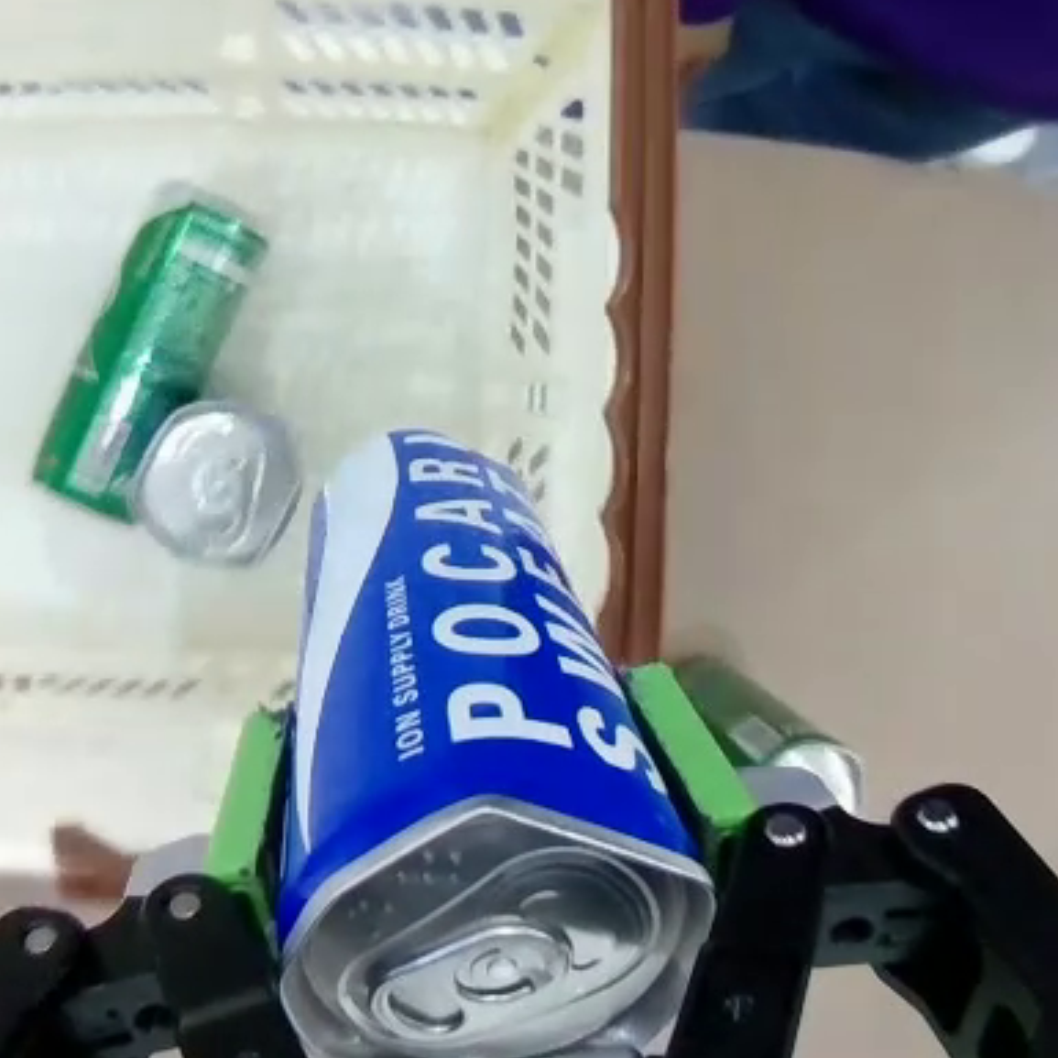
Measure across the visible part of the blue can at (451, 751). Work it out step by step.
Physical size ≈ 4.4 cm
Opposite edges: (289, 751), (649, 751)
Size in the image = 649 − 289 = 360 px
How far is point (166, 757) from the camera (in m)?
0.32
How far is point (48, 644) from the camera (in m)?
0.42
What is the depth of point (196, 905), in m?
0.10
